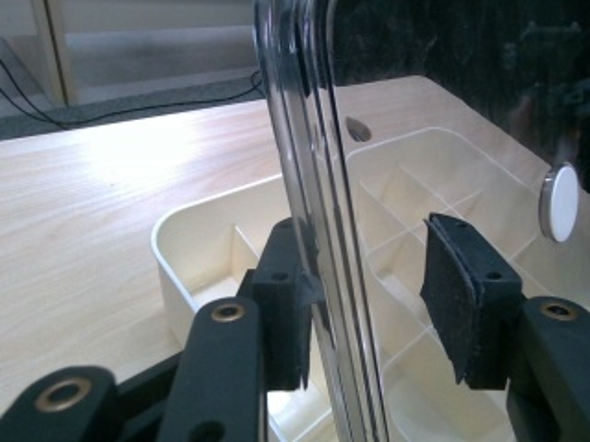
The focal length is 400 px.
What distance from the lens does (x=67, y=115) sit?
1365mm

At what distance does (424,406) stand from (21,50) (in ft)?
5.438

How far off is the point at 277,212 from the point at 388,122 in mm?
156

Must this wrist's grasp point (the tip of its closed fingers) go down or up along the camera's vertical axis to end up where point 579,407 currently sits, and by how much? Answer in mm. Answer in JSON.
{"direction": "down", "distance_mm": 16}

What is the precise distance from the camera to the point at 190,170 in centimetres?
36.1

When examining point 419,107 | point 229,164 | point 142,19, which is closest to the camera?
point 419,107

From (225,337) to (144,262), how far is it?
0.242m

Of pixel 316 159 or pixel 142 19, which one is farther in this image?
pixel 142 19

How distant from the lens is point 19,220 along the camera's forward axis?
29.0cm

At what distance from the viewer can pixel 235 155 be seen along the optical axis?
38.8cm

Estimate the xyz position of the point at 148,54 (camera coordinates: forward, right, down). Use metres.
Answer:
(1.709, -0.604, -0.694)

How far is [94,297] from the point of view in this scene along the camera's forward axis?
262 millimetres

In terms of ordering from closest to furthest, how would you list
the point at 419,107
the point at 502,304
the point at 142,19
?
the point at 502,304, the point at 419,107, the point at 142,19

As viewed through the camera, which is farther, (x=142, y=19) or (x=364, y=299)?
(x=142, y=19)

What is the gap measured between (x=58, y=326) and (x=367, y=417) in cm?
22.2

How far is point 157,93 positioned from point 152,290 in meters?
1.460

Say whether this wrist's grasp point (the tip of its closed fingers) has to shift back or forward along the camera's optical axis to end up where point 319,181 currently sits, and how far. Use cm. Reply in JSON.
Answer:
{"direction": "back", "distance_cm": 3.4}

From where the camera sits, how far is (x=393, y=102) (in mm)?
134

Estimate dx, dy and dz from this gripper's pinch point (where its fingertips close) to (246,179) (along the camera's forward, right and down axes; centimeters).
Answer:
(25.7, -6.4, -4.4)

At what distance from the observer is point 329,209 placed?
79 mm

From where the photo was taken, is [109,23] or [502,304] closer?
[502,304]

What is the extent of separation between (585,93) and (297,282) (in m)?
0.260

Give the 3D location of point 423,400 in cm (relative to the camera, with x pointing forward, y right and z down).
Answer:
(24.9, 8.2, 11.6)

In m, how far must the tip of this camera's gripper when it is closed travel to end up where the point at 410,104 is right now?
0.063

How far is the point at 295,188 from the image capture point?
7.9 cm

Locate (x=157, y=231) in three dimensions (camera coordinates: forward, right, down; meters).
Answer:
(0.213, -0.070, 0.005)

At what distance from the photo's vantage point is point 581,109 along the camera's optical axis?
0.238 meters
